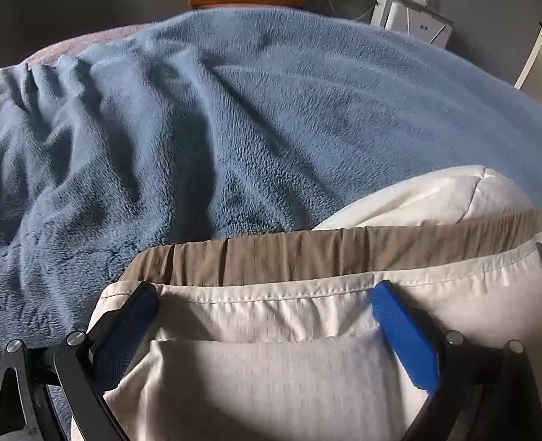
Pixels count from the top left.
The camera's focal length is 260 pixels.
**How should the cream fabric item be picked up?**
Pinch a fold of the fabric firmly between the fingers and lift slowly so it doesn't slip out.

**Report the depth value at the brown elastic waistband near <308, 255>.**
Approximately 117 mm.

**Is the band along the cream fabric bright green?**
No, it's brown.

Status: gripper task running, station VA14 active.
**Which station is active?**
VA14

**Estimate the distance between the camera and the blue fleece blanket near <181, 126>.**
Approximately 200 mm.

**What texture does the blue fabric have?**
It looks soft and fuzzy, with loose folds.

